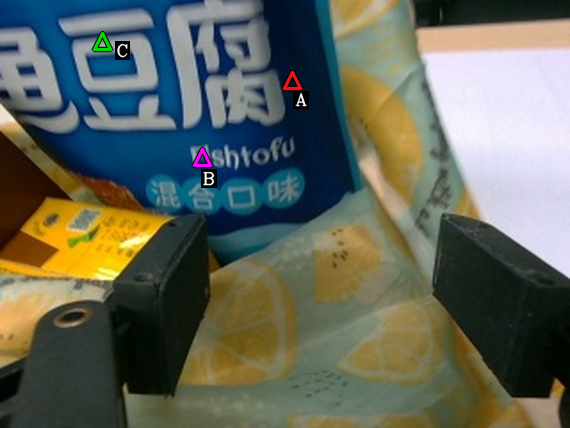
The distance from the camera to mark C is 12 centimeters.
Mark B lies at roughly 14 centimeters from the camera.
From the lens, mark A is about 12 centimeters away.
